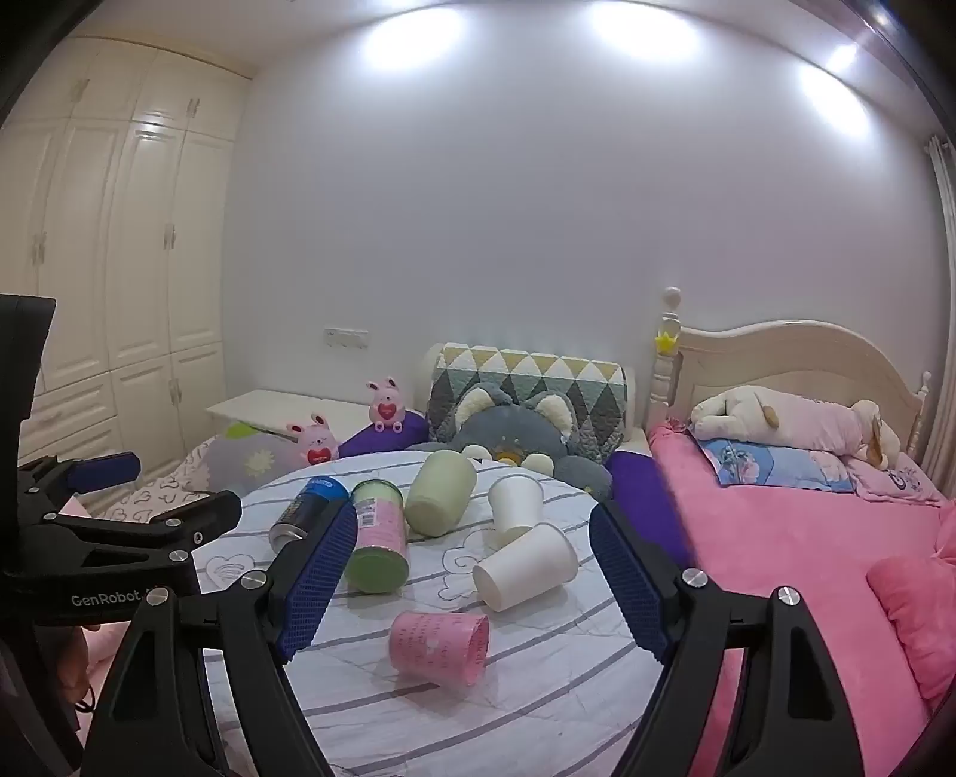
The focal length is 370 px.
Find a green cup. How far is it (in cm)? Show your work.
Position in the image: (440, 495)
Edge pixels: (415, 480), (466, 507)
Span in pixels = √((466 - 415)² + (507 - 480)²) = 58 px
Actual span ≈ 7.3 cm
Distance = focal length × actual span / span in pixels = 370 × 7.3 / 58 = 46.6 cm
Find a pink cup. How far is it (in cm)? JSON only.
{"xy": [443, 648], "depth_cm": 22.3}
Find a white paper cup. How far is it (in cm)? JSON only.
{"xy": [539, 559], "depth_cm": 32.6}
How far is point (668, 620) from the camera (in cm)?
6.7
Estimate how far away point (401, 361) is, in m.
1.515
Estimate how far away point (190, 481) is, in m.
1.133
